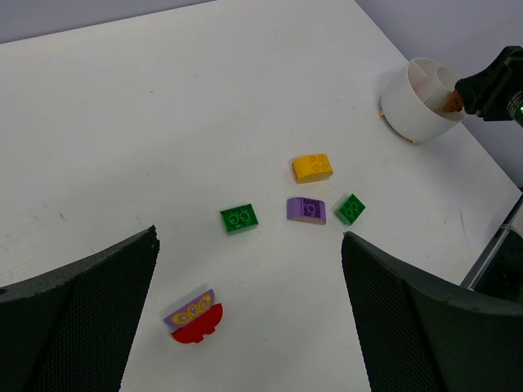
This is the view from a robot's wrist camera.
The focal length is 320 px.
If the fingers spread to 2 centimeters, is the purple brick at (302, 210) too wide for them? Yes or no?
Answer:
Yes
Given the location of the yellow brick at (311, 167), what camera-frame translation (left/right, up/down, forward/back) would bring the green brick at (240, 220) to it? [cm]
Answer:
Right 10.5 centimeters, then up 7.6 centimeters, then forward 5.7 centimeters
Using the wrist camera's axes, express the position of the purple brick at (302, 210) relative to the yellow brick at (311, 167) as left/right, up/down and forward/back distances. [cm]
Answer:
Left 1.6 centimeters, then down 6.4 centimeters, then back 1.8 centimeters
